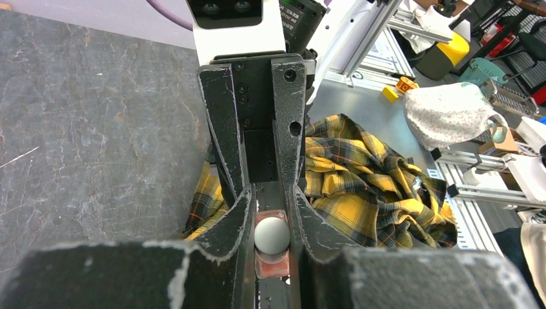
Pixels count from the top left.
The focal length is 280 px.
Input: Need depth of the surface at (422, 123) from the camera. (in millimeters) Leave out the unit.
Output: 739
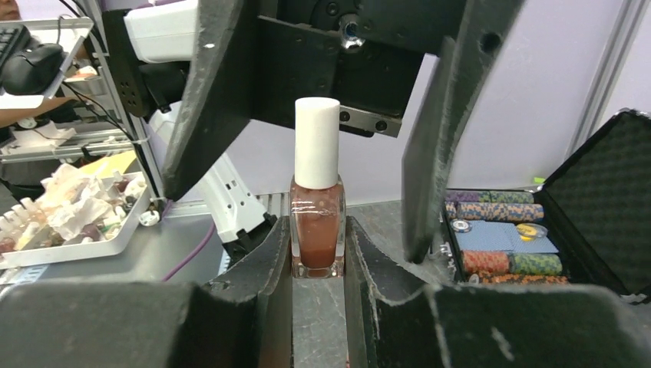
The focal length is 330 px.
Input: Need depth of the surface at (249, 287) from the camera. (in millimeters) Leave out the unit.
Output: 73
